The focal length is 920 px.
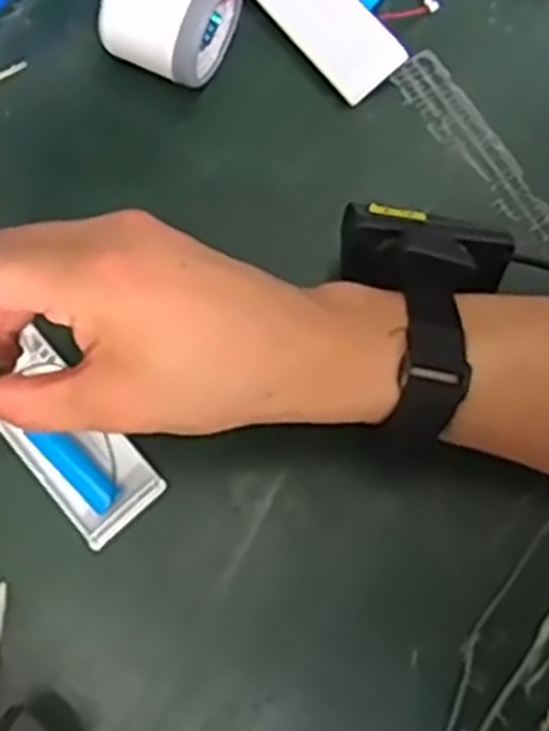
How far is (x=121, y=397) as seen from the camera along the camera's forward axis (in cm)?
33.0

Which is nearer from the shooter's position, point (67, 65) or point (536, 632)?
point (536, 632)

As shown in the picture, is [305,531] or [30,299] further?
[305,531]

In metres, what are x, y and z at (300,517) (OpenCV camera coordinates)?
(0.011, 0.063, 0.410)

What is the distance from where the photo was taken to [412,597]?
0.404 metres

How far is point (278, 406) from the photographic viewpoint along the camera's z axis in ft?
1.108

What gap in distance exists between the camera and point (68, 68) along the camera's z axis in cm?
45.5

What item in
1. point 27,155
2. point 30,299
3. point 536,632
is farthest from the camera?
point 27,155

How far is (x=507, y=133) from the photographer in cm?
45.7

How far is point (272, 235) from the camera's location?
17.96 inches

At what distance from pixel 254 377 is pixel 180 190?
150 mm

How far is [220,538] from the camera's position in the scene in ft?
1.329

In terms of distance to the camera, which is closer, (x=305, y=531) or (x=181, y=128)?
(x=305, y=531)

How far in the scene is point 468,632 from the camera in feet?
1.309

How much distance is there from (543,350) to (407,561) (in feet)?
0.377

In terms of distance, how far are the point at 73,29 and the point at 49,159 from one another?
0.245 ft

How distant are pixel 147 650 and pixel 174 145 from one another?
9.15 inches

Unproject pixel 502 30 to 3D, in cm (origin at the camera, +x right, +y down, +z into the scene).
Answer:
(12.4, -18.1, 47.6)

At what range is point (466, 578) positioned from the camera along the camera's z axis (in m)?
0.406

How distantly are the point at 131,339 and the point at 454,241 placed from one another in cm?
14.5

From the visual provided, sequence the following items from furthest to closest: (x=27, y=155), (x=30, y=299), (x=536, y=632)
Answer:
(x=27, y=155)
(x=536, y=632)
(x=30, y=299)

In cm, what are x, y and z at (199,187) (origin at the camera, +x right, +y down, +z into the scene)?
(-3.7, -8.8, 44.7)

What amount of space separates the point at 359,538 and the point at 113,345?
151 mm
